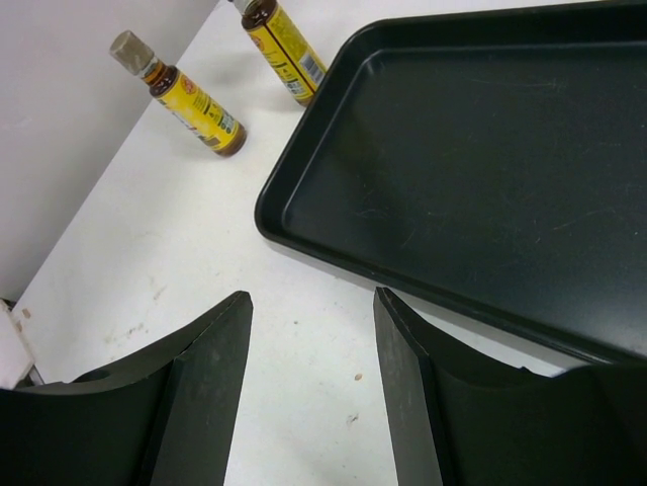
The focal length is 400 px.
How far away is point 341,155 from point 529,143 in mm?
158

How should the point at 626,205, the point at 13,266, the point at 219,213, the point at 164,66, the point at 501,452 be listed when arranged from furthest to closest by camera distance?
the point at 13,266 → the point at 219,213 → the point at 164,66 → the point at 626,205 → the point at 501,452

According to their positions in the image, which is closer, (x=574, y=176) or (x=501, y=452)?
(x=501, y=452)

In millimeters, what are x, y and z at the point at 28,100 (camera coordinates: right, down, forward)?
(-425, -209, 563)

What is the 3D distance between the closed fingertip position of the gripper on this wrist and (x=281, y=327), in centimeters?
18.7

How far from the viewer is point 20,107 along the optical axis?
0.56m

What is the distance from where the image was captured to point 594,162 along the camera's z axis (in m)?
0.25

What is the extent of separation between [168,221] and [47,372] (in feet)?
0.76

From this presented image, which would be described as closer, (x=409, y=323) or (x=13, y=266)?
(x=409, y=323)

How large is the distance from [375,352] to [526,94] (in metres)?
0.22

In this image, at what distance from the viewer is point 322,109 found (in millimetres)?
387

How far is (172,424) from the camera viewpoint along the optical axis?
0.249 feet

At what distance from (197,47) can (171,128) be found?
161mm

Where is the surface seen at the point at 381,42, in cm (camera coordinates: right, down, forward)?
(5.6, -20.2, 39.0)

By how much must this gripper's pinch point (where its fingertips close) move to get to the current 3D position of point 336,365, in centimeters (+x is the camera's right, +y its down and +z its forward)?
(1.3, 6.7, 14.1)

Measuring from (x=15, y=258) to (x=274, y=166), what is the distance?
50.9 centimetres

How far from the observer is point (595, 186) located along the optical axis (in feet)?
0.81

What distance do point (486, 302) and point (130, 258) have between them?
405mm

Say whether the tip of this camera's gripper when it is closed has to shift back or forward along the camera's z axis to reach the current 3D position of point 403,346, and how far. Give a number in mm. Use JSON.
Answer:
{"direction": "back", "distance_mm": 54}

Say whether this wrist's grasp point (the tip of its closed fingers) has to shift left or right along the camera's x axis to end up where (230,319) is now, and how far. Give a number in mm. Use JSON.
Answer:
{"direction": "left", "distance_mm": 24}

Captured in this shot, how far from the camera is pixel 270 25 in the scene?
13.27 inches

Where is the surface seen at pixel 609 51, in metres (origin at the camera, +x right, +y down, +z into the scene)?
(0.202, -0.139, 0.280)

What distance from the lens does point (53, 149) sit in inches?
23.78

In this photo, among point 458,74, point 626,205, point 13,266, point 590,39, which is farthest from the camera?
point 13,266

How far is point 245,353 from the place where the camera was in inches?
5.53

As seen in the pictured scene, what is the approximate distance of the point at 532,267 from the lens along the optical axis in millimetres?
248

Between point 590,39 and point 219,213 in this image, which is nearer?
point 590,39
